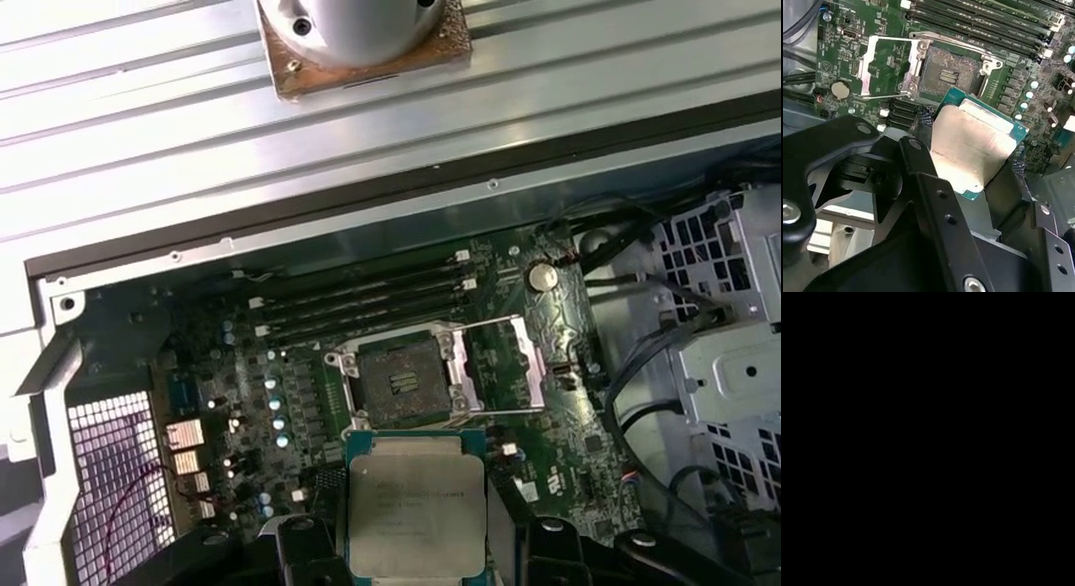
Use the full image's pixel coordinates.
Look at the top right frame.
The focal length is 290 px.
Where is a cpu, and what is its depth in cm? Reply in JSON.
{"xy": [977, 138], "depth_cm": 14.3}
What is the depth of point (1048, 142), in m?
0.364
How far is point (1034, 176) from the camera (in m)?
0.371
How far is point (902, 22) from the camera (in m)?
0.288
